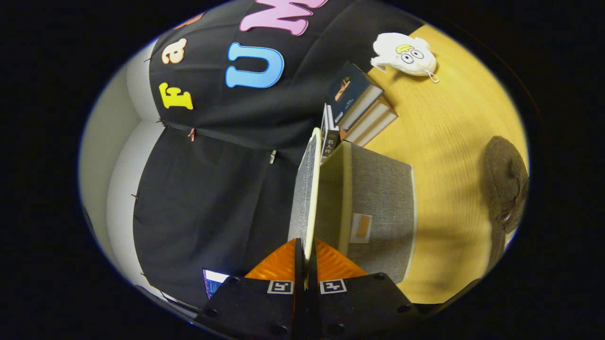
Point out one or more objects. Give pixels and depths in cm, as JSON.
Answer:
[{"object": "storage box", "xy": [378, 208], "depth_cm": 18.1}]

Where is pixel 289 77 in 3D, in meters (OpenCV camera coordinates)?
(-0.080, -0.523, 0.579)

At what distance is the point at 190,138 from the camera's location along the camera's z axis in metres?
0.897

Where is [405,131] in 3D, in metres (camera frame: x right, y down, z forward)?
(0.220, -0.113, 0.285)

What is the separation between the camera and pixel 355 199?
0.562 feet

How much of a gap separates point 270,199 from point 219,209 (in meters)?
0.339

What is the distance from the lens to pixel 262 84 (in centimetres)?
61.3

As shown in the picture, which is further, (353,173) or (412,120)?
(412,120)

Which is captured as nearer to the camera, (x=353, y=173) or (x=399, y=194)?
(x=353, y=173)

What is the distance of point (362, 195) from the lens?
6.96 inches

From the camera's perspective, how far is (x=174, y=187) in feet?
2.503

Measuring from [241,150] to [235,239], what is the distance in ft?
2.204

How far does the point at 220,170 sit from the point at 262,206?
388mm

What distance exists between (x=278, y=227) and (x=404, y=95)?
3.170 ft

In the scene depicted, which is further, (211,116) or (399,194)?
(211,116)

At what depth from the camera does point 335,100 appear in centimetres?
39.9

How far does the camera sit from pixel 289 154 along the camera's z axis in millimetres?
1069

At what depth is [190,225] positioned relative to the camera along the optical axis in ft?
2.401
